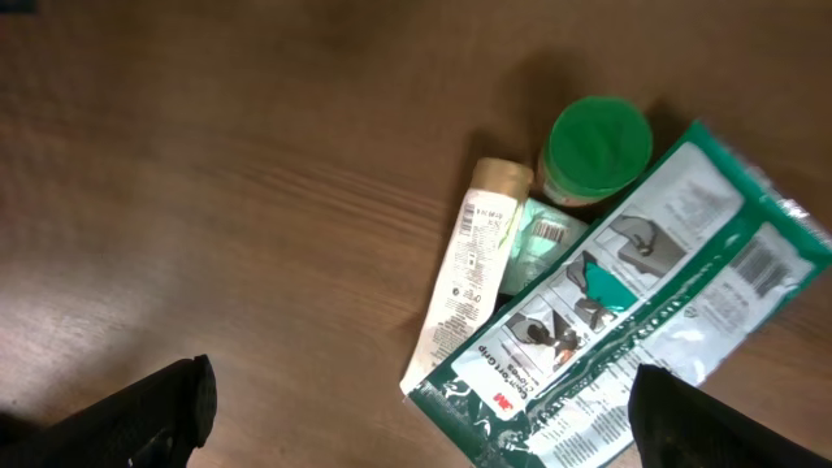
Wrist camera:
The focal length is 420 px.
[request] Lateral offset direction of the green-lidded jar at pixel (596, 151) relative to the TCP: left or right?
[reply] right
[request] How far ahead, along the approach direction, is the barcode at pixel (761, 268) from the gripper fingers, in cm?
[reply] 19.4 centimetres
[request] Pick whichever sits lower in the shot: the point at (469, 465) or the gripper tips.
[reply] the point at (469, 465)
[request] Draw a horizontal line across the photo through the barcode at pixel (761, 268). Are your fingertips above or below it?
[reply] below
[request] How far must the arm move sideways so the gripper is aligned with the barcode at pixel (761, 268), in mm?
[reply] right 251 millimetres
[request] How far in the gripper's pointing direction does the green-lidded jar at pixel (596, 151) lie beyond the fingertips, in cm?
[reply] 20.9 centimetres
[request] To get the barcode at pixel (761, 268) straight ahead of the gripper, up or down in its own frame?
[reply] down
